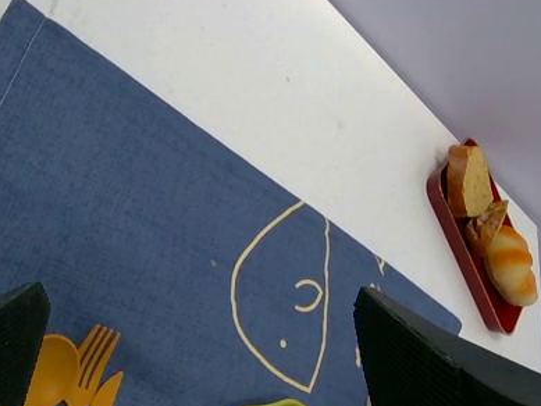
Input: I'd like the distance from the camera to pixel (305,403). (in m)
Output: Close to 0.430 m.
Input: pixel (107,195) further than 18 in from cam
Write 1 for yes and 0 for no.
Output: 0
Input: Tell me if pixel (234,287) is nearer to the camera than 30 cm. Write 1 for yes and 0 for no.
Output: 0
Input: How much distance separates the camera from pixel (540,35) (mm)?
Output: Approximately 641 mm.
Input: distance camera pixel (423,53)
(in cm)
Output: The camera is 68.4 cm from pixel (423,53).
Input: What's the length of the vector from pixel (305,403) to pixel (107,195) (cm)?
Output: Somewhere around 22.9 cm.
